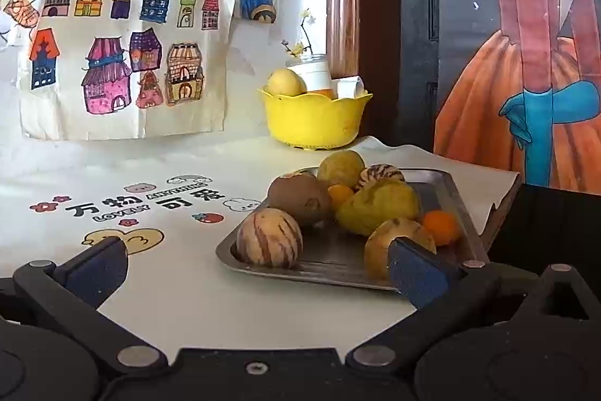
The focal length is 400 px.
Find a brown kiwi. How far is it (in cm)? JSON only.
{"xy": [299, 198], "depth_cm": 35.4}
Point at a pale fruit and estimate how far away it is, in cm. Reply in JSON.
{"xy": [285, 83], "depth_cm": 66.0}
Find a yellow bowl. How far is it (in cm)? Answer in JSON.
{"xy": [315, 117], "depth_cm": 66.7}
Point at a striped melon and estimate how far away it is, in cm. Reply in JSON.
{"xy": [269, 238], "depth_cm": 27.0}
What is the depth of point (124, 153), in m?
0.59
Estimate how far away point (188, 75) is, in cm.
65.9
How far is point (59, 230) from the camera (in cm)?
33.5
